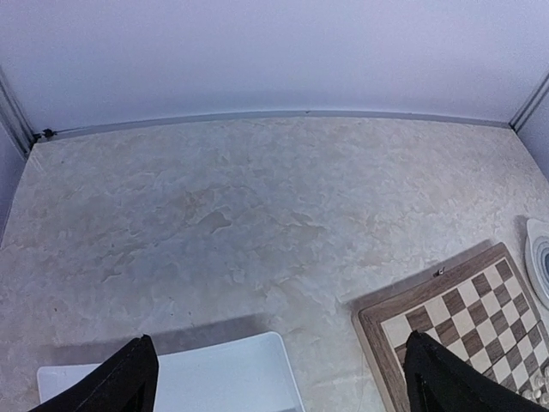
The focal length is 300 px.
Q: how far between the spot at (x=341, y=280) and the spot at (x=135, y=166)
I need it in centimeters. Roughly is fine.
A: 33 centimeters.
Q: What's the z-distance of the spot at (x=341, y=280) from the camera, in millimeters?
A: 354 millimeters.
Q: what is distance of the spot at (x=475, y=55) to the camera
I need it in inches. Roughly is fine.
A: 19 inches.
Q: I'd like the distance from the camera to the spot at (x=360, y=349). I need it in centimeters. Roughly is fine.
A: 31 centimeters.
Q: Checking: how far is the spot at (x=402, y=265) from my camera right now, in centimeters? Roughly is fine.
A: 37 centimeters.
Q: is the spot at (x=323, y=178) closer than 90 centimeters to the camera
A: Yes.
